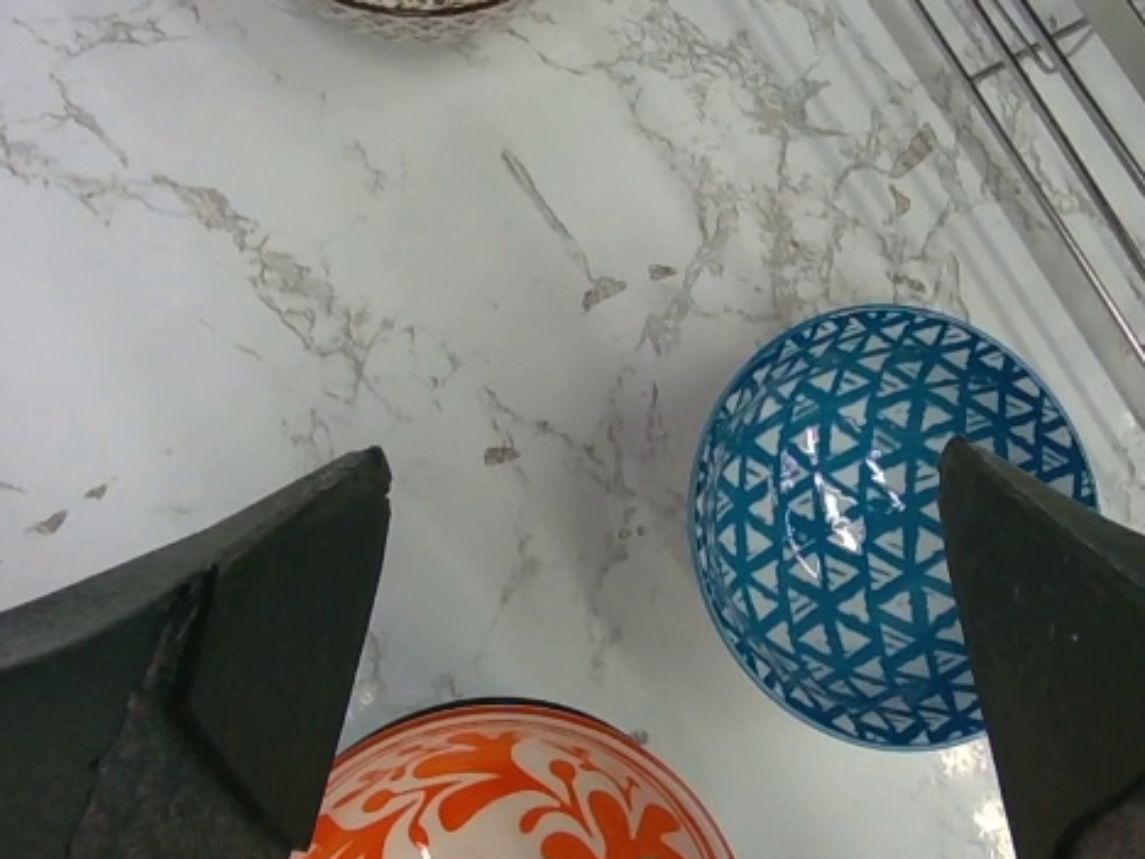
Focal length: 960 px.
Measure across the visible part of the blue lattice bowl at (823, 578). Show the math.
Actual size ≈ 11.5 cm
Opposite edges: (781, 702), (970, 329)
Apparent size = sqrt((970 - 781)^2 + (702 - 329)^2) = 418 px
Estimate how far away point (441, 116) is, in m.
0.317
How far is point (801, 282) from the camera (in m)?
0.328
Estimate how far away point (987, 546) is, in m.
0.127
